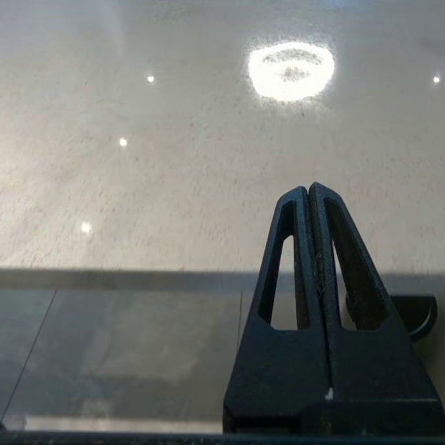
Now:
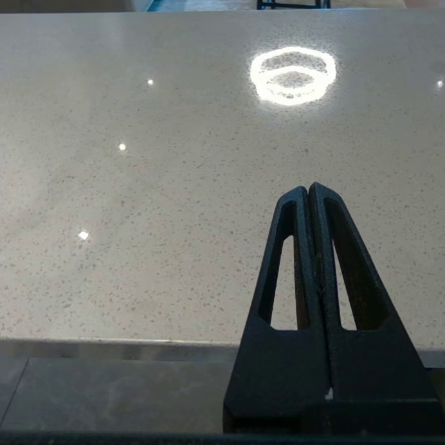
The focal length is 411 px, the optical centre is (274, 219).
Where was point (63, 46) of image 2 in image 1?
[75, 27]
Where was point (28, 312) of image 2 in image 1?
[56, 247]
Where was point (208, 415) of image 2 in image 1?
[210, 388]
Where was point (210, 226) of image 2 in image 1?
[216, 177]
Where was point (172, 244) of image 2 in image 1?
[183, 191]
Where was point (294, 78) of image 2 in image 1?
[292, 53]
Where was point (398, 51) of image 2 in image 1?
[388, 30]
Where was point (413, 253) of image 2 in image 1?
[397, 196]
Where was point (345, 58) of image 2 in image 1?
[339, 36]
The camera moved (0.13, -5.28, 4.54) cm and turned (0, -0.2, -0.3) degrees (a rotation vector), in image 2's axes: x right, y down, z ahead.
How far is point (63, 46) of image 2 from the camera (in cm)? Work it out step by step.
Same point in image 1: (75, 27)
Lens distortion: small
With the camera's turn undone = (75, 27) rotated by (0, 0.2, 0.3) degrees = (78, 26)
Shift in y = 26 − 46 = -20 px
Pixels from centre = 26 − 219 = -193 px
Depth = (focal length × move down − pixels from centre × move ahead) / shift = (411 × (-5.28) − (-193) × 4.54) / (-20) = (-2170.08 − (-876.22)) / (-20) = -1293.86 / (-20) = 64.7 cm
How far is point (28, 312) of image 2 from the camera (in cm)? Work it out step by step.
Same point in image 1: (56, 247)
Lens distortion: small
With the camera's turn undone = (56, 247) rotated by (0, 0.2, 0.3) degrees = (58, 246)
Shift in y = 246 − 312 = -66 px
Pixels from centre = 246 − 219 = 27 px
Depth = (focal length × move down − pixels from centre × move ahead) / shift = (411 × (-5.28) − 27 × 4.54) / (-66) = (-2170.08 − 122.58) / (-66) = -2292.66 / (-66) = 34.7 cm
